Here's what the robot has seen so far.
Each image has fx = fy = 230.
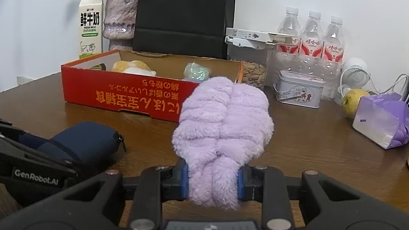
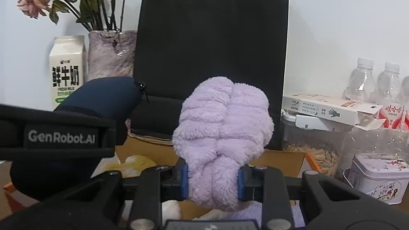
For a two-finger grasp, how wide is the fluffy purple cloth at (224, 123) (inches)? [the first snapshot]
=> Approximately 2.0 inches.
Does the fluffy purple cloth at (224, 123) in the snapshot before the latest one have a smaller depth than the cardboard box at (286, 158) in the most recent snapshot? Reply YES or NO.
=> YES.
